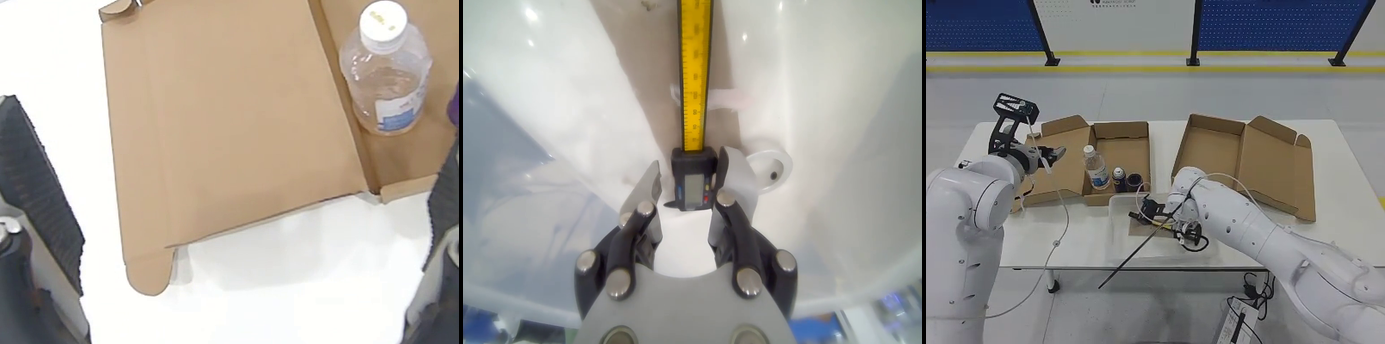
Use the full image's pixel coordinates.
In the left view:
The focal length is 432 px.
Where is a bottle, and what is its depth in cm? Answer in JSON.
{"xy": [387, 69], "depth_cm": 30.3}
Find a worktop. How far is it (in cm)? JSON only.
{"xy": [54, 69], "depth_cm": 57.8}
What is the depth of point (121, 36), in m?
0.546
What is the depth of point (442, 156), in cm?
41.3
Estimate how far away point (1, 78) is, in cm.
60.1
